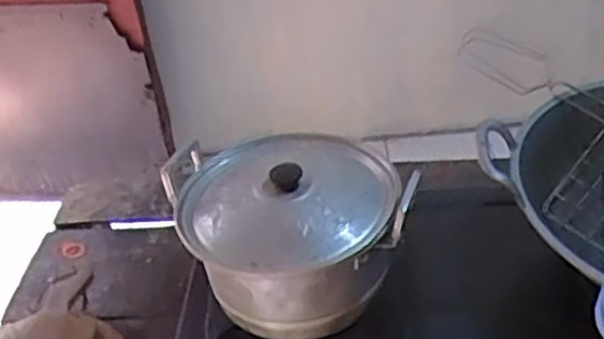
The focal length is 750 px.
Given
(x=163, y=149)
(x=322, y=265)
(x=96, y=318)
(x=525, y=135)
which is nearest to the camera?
(x=322, y=265)

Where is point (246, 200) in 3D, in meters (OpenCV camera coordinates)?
(-0.053, 0.030, 0.733)

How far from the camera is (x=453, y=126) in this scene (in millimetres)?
2106

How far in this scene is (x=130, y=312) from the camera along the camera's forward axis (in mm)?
1028

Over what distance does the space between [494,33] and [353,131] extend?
50.8 cm

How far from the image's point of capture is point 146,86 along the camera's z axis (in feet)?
6.932

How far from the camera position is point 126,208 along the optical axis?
48.06 inches

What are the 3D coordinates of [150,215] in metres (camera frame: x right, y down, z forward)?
(-0.238, 0.073, 1.213)

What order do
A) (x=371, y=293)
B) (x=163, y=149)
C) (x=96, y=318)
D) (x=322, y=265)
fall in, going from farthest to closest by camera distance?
(x=163, y=149), (x=96, y=318), (x=371, y=293), (x=322, y=265)

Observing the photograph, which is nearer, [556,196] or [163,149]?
[556,196]

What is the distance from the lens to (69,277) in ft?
3.427

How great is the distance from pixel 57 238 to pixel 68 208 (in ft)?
0.231

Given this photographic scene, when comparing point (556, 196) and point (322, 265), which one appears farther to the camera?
point (556, 196)

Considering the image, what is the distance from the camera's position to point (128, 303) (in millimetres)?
1041

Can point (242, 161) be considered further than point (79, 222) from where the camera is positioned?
No

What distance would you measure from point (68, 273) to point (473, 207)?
55.5 cm

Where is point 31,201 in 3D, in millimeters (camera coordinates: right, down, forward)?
(-736, 87, 2121)

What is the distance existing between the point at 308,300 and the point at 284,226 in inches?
2.88

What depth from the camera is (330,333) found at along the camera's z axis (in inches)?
29.97

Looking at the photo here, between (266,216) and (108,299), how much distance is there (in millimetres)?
421

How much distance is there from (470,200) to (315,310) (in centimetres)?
31.2

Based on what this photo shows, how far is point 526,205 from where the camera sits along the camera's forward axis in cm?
72.4

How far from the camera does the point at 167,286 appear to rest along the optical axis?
1.078 m
